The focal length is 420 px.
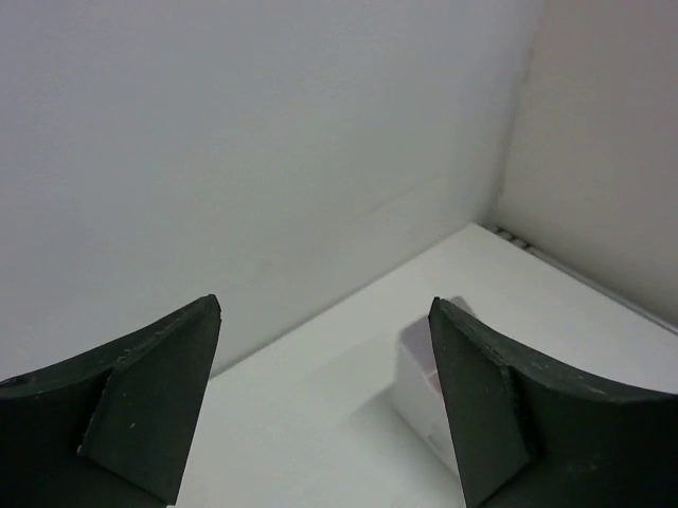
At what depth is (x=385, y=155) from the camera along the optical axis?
1.769 feet

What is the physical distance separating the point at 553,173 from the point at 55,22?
2.243 feet

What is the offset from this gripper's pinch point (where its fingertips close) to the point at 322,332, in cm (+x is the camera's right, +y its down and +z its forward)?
(-2.3, 9.4, 44.8)

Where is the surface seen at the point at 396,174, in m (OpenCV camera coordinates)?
(0.074, -0.111, 0.572)

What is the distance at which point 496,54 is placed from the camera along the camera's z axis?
57.6 centimetres

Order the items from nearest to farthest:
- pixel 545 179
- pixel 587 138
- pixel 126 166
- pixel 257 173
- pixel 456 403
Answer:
pixel 456 403 < pixel 126 166 < pixel 257 173 < pixel 587 138 < pixel 545 179

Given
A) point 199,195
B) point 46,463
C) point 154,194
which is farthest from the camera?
point 199,195

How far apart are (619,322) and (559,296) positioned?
0.085m

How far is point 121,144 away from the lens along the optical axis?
334mm

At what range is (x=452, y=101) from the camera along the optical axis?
569 millimetres

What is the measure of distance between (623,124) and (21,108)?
0.684 metres

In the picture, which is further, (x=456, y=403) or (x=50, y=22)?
(x=50, y=22)

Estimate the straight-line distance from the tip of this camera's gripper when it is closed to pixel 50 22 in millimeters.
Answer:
277

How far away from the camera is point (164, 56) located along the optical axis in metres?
0.321

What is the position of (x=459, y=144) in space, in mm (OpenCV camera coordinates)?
(177, -168, 630)

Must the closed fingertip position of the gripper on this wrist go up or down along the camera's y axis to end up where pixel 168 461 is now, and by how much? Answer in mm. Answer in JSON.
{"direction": "down", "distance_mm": 35}

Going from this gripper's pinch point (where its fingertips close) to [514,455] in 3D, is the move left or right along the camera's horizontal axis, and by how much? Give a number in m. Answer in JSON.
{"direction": "right", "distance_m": 0.039}

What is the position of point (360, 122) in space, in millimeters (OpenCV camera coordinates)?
(21, -154, 483)

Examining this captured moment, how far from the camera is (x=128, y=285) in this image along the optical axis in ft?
1.319

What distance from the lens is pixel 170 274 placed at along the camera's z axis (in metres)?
0.426

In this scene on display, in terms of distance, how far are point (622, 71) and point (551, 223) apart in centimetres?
26.8

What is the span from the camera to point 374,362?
55.8 cm

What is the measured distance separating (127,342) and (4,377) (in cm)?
38.3

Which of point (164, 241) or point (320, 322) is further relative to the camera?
point (320, 322)

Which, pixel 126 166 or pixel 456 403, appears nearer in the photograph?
pixel 456 403

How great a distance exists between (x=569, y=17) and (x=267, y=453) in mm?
684

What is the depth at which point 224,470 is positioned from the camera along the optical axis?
45.5 centimetres
